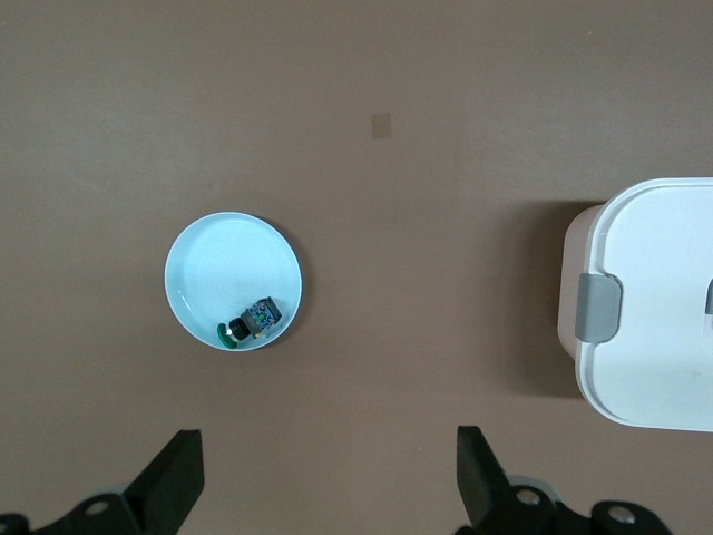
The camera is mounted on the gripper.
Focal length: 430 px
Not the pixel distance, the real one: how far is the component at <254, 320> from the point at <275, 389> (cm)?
I'd say 11.4 cm.
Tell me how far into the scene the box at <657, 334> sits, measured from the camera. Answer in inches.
15.7 in or so.
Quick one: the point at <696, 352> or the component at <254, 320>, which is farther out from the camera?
That would be the component at <254, 320>.
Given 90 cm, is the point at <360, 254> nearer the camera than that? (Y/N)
Y
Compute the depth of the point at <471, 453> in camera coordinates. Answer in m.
It's 0.129 m away.
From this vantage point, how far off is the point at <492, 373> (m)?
Depth: 0.574 m.
